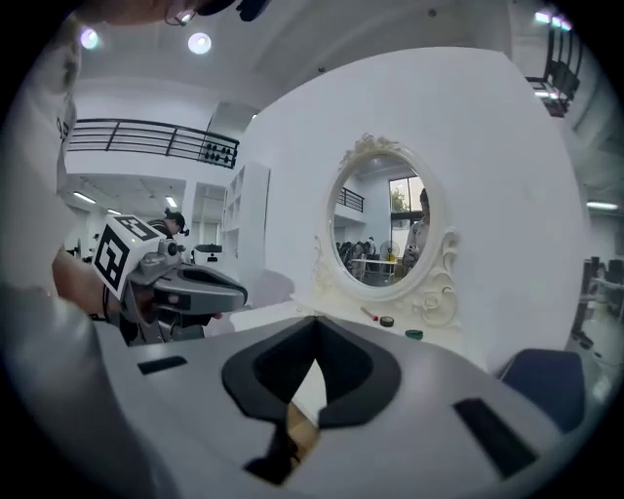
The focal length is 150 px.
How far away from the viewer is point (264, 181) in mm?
1236

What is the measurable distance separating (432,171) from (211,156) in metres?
3.985

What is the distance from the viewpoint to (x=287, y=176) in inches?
39.78

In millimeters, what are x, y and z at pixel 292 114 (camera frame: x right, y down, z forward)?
(-200, -1191, 1064)

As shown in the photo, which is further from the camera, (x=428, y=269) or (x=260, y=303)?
(x=260, y=303)

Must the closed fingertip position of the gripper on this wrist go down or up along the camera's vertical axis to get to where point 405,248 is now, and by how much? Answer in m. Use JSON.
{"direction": "up", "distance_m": 0.046}

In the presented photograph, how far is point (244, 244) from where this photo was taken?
116.0 cm

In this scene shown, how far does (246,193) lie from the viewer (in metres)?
1.145

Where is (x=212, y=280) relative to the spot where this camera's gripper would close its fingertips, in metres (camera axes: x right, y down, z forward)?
(-0.133, -0.006, 0.069)

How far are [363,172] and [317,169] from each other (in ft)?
0.974

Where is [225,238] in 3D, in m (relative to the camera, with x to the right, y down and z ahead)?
(-1.077, -0.094, 1.638)

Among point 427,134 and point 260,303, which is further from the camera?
point 260,303

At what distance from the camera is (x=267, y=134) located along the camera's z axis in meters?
1.445

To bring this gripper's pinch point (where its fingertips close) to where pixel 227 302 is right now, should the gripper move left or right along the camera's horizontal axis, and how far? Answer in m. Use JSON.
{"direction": "left", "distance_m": 0.085}

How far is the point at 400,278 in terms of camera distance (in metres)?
0.458

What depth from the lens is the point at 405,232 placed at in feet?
1.512

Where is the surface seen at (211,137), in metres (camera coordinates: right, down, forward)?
(-2.353, -2.473, 2.505)

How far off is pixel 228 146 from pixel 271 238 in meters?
3.272

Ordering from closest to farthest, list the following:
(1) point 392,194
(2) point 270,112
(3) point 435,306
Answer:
(3) point 435,306 < (1) point 392,194 < (2) point 270,112

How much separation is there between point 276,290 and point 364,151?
3.261 feet

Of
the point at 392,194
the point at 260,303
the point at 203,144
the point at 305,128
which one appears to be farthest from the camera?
the point at 203,144

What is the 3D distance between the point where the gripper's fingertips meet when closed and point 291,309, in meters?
0.693

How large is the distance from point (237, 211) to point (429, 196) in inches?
53.84

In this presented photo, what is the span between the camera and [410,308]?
1.355ft

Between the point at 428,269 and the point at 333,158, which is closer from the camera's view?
the point at 428,269

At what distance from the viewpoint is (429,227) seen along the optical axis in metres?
0.388

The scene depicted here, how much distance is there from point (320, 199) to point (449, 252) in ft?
1.974
